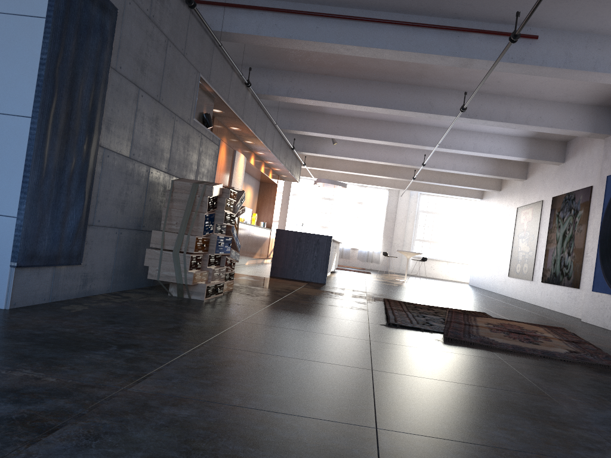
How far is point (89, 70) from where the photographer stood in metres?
4.20

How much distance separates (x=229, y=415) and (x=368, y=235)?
22112 millimetres

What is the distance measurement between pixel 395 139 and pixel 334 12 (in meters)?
5.91

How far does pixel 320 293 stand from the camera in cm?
816

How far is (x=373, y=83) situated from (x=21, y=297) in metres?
7.68

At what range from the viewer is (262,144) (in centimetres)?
1129

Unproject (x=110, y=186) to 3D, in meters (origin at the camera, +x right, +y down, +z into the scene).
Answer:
(-2.01, -0.50, 4.88)

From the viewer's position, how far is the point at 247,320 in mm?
4594

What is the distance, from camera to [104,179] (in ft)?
15.6

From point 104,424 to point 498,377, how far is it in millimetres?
2634

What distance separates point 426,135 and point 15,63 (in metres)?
10.2

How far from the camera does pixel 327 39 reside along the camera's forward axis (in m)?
7.15

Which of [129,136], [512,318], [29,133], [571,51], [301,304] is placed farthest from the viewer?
[512,318]

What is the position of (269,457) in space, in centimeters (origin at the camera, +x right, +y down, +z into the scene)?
(-19, 73, 177)

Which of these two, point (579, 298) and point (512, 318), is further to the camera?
point (579, 298)

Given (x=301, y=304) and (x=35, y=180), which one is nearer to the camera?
(x=35, y=180)

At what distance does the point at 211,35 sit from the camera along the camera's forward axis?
7.04 meters

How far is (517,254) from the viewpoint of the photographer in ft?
50.2

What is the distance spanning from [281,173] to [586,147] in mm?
8235

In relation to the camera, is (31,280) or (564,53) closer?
(31,280)

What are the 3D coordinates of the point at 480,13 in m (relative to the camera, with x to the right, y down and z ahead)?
(1.95, -2.92, 6.78)

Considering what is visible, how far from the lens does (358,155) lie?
51.8 ft

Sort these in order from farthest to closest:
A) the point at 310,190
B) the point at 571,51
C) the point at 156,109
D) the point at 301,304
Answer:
1. the point at 310,190
2. the point at 571,51
3. the point at 301,304
4. the point at 156,109
